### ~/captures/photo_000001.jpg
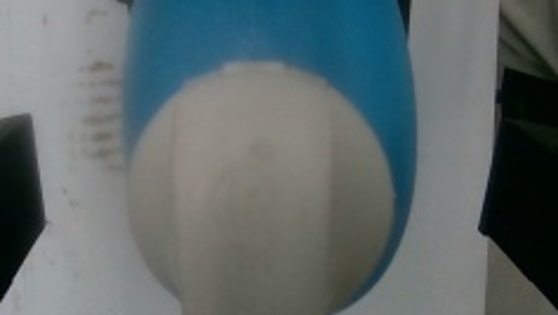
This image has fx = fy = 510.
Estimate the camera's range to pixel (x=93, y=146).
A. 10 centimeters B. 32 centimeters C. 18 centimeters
B
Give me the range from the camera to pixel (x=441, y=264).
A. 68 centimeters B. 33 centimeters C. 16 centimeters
B
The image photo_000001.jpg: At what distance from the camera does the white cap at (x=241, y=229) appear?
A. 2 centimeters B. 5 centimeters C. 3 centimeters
B
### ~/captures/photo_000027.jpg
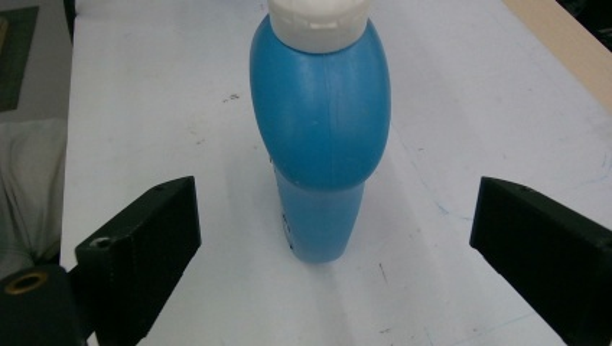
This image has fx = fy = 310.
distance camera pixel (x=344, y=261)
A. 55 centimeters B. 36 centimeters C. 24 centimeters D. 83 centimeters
C
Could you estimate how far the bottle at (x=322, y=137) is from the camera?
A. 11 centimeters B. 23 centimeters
A
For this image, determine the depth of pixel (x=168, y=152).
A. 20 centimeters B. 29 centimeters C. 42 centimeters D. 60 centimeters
B
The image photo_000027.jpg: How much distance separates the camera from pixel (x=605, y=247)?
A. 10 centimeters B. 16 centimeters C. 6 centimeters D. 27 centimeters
C
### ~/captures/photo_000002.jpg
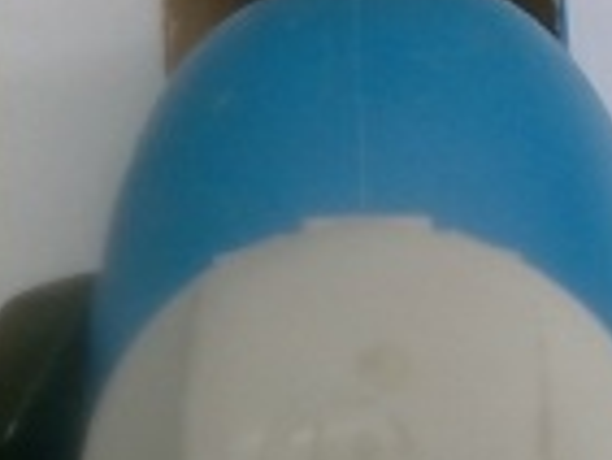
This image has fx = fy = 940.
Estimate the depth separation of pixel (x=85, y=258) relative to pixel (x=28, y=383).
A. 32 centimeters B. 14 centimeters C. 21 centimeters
A
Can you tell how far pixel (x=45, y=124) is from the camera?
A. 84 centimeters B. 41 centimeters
B
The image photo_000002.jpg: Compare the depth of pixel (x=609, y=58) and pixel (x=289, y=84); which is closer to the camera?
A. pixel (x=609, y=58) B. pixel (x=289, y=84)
B
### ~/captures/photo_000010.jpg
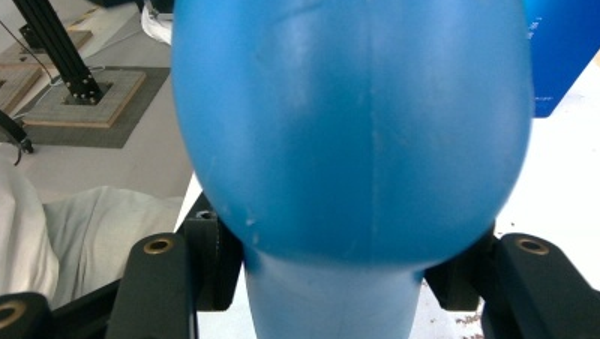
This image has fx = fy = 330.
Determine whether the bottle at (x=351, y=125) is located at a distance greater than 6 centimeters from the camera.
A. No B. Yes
A
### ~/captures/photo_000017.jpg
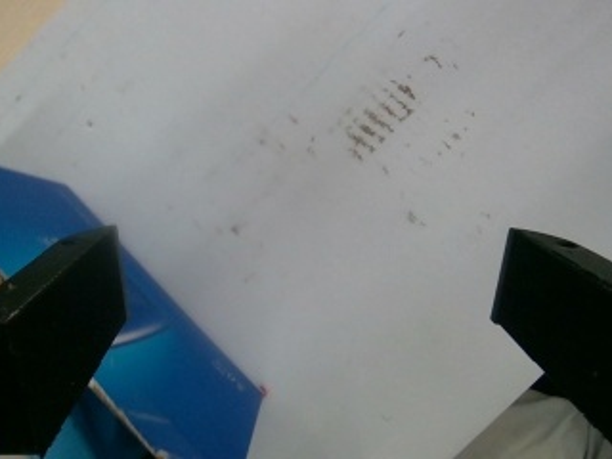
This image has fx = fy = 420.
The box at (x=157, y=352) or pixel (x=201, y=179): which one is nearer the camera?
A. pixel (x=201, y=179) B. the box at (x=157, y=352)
B
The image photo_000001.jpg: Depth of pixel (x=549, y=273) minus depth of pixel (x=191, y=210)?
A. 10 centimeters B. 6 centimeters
B
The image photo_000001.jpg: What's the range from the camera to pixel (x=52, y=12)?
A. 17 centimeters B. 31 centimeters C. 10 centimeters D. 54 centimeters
B
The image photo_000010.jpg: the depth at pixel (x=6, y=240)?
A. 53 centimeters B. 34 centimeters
B
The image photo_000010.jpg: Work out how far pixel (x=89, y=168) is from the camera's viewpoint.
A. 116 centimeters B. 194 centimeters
A
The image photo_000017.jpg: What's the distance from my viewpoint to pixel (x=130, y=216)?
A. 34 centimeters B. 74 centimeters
A
